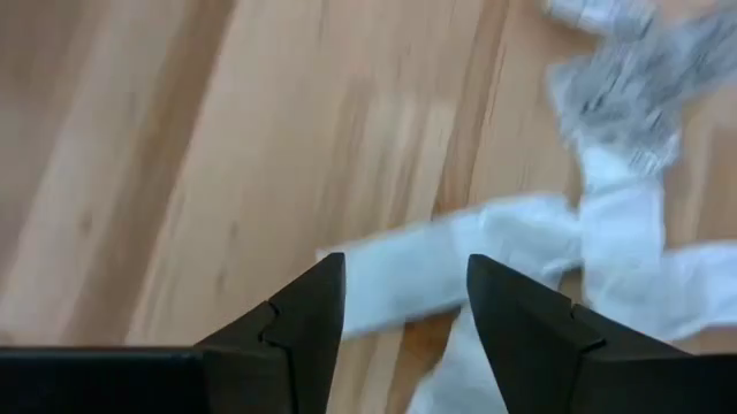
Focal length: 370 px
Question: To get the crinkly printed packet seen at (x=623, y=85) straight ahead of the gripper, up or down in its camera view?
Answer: Up.

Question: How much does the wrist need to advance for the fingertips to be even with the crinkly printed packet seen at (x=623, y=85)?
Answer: 4.0 centimeters.

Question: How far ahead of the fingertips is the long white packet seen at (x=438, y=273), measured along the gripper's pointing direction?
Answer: 1.7 centimeters.

